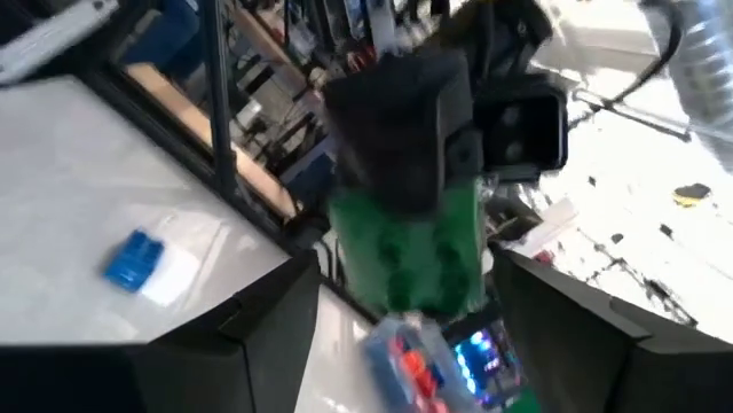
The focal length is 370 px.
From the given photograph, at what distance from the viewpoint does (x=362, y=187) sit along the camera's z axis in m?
0.114

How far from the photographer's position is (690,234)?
2.853m

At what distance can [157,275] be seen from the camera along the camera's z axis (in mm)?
354

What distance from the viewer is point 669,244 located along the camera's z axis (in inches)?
117.37

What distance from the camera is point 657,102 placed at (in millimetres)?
2635

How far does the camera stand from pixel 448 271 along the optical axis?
0.109 m

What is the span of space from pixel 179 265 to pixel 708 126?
284.7 cm

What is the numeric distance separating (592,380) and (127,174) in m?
0.458

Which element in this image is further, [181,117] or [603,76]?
[603,76]

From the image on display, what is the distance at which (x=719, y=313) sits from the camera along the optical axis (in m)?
2.773

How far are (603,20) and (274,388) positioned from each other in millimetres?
3615

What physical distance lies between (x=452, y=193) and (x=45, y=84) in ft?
1.574

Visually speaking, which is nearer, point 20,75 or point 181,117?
point 20,75

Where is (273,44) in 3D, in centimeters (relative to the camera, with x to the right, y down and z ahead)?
(-39.6, -70.3, 162.5)

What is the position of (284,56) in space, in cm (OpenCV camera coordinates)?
(-34.9, -65.5, 164.2)

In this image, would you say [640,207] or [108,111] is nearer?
[108,111]

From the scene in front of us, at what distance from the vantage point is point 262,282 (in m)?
0.080

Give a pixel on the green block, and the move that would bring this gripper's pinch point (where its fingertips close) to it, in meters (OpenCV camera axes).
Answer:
[417, 249], offset (0.005, -0.006, 0.000)
